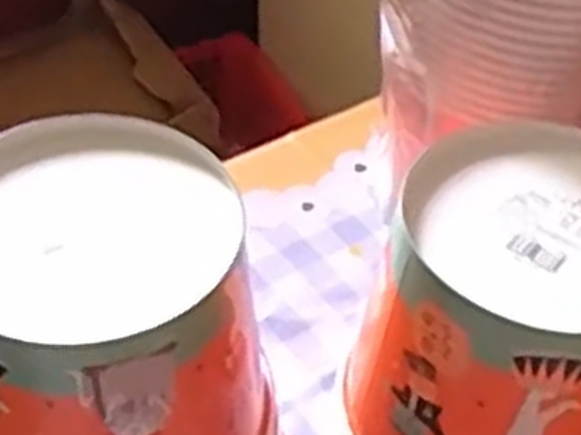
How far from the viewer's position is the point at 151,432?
0.450 metres

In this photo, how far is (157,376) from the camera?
0.433m

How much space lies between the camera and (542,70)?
555mm

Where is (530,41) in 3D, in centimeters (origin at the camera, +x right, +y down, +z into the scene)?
(12.2, -9.0, 55.0)

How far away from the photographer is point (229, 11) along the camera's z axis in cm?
152.1

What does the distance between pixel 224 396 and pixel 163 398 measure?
0.039 metres

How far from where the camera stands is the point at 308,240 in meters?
0.717

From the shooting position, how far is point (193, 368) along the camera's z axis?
17.59 inches

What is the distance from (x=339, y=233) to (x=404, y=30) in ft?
0.554

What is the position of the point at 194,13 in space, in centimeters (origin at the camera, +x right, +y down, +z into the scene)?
(-12.9, -27.7, 147.6)

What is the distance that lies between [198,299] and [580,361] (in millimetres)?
155

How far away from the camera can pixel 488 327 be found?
1.448 feet

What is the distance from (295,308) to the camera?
67.0 cm

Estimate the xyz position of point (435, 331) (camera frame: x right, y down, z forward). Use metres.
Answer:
(0.061, 0.048, 0.456)

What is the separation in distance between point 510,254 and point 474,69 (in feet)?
0.453

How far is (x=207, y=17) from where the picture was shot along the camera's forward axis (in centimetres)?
150.0
